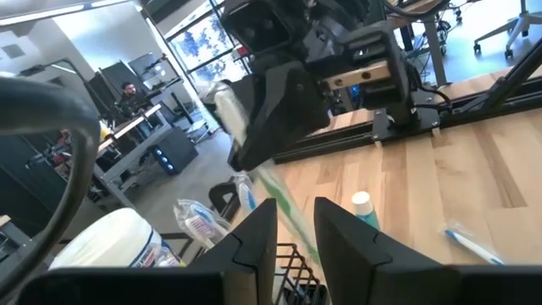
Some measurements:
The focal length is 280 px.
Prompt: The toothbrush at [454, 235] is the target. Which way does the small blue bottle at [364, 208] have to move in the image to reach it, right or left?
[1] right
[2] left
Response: 1

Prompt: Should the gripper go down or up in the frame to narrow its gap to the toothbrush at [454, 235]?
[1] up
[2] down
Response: 2

